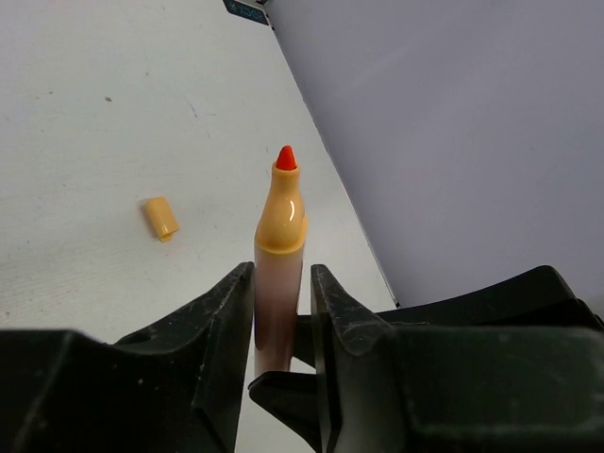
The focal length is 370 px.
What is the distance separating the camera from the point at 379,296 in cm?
65.7

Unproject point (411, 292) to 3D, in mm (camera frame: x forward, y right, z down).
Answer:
(725, 228, 122)

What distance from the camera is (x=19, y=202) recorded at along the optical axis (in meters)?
0.305

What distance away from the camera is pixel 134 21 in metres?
0.462

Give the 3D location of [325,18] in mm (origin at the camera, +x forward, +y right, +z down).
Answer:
(701, 58, -403)

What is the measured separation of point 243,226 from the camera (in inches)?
18.86

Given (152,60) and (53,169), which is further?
(152,60)

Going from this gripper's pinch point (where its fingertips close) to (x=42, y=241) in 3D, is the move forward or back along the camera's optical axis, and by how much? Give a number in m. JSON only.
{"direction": "forward", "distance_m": 0.158}

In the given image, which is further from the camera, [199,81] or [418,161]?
[418,161]

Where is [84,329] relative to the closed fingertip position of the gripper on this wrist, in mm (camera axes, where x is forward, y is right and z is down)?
(158, -171, 67)

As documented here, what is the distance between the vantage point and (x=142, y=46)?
1.500 ft

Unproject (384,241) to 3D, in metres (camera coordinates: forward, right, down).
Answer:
(0.733, 0.177, 0.022)

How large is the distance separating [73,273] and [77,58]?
233mm

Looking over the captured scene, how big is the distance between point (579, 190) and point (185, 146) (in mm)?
560

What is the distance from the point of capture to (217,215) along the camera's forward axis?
1.485 ft

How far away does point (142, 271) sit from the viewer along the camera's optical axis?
1.185 ft

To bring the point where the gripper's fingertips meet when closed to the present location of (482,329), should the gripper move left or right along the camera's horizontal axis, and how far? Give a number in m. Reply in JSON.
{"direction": "right", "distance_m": 0.023}

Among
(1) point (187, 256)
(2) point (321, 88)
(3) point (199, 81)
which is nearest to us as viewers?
(1) point (187, 256)

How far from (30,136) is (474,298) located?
0.375m

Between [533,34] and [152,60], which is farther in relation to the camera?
[533,34]

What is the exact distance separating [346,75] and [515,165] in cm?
33.8

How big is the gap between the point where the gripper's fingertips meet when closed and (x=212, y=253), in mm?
294

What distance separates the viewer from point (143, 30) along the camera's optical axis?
46.9cm

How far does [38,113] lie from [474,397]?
41.9 cm

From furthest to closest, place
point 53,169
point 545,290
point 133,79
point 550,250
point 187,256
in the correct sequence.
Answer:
point 550,250, point 133,79, point 187,256, point 53,169, point 545,290

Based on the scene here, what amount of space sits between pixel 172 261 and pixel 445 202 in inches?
18.94

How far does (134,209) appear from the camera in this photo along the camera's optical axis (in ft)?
1.238
